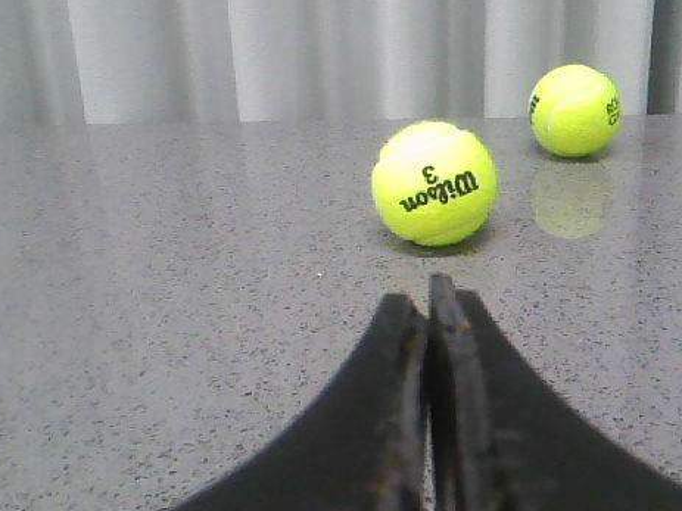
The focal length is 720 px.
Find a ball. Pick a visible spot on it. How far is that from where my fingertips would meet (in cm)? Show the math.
Where the fingertips would meet: pixel (422, 384), depth ≈ 11.6 cm
Ball: pixel (435, 171), depth ≈ 36.0 cm
Forward = object depth - fingertip depth = 36.0 - 11.6 = 24.4 cm
Right of the fingertips ≈ 0.5 cm
Down from the fingertips ≈ -3.6 cm
Distance = √(forward² + right² + down²) = √(24.4² + 0.5² + (-3.6)²) = 24.7 cm
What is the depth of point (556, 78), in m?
0.517
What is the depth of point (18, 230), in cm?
42.8
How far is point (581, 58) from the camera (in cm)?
66.2
